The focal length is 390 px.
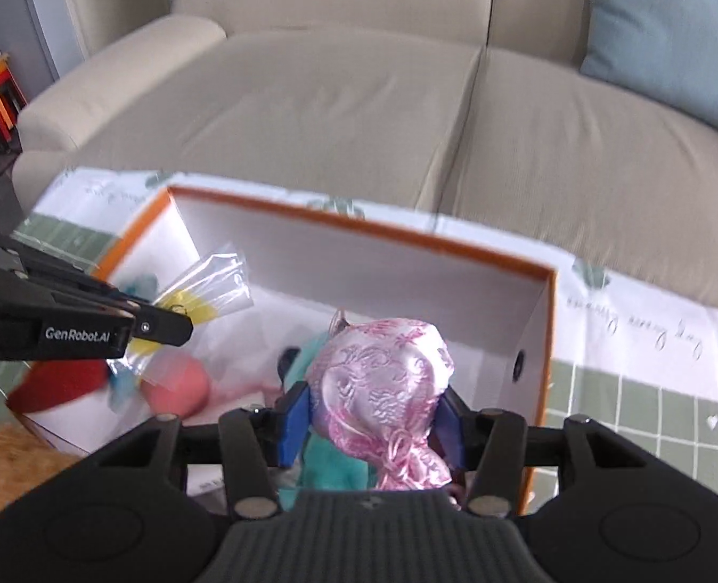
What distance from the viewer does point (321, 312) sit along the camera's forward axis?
34.0 centimetres

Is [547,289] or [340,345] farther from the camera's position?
[547,289]

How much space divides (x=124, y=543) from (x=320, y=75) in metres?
0.727

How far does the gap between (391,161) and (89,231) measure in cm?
41.2

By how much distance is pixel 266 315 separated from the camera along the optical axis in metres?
0.344

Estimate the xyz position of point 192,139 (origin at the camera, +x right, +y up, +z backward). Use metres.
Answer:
(-0.257, 0.233, -0.546)

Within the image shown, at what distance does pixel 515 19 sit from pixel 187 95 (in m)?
0.734

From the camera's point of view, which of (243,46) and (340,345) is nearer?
(340,345)

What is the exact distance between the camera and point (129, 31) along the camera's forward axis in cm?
187.5

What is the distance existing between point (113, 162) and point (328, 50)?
0.478 meters

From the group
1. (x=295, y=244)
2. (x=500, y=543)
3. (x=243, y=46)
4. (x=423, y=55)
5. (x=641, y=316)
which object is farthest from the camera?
(x=243, y=46)

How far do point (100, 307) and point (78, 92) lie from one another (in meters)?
0.886

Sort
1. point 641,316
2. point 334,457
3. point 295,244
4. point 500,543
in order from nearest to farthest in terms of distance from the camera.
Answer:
point 500,543
point 334,457
point 295,244
point 641,316

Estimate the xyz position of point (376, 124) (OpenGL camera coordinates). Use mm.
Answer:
(23, 232, -524)

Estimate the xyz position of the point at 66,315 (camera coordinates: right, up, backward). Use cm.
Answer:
(-10.8, -0.8, -11.9)

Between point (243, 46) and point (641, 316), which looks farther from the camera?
point (243, 46)

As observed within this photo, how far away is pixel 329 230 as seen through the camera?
26.0 cm

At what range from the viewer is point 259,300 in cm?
35.3

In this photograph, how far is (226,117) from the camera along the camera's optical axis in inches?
22.39

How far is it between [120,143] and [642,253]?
81.3 centimetres

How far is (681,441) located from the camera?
242 millimetres

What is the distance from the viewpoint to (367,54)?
69.0 centimetres

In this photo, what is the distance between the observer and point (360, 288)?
301 mm
